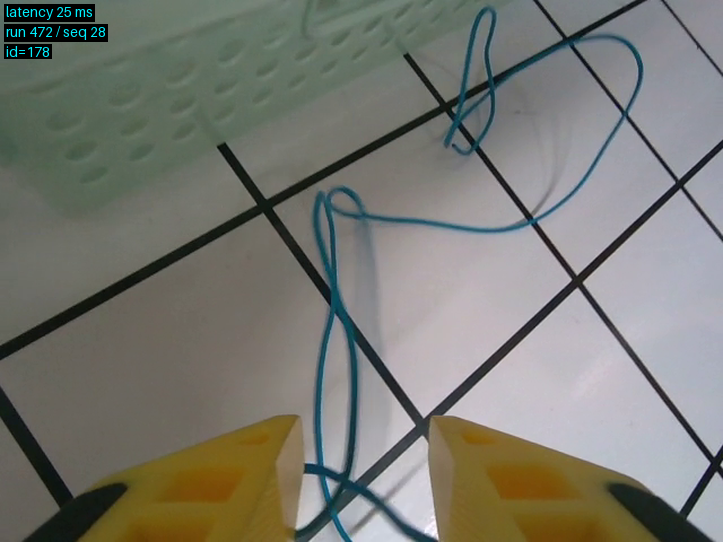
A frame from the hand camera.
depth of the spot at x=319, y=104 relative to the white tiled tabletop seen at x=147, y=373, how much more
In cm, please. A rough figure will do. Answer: 5 centimeters
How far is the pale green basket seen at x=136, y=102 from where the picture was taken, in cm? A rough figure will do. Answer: 11 centimeters
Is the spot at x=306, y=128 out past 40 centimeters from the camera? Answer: no
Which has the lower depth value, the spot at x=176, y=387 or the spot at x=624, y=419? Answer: the spot at x=176, y=387
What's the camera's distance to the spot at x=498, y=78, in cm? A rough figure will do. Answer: 22 centimeters
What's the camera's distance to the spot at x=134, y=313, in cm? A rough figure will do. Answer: 14 centimeters
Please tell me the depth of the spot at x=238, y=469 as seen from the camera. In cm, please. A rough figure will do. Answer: 7 centimeters
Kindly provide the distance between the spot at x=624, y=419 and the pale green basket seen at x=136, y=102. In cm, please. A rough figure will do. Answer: 21 centimeters
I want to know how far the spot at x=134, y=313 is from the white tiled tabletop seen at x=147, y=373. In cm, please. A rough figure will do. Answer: 2 centimeters
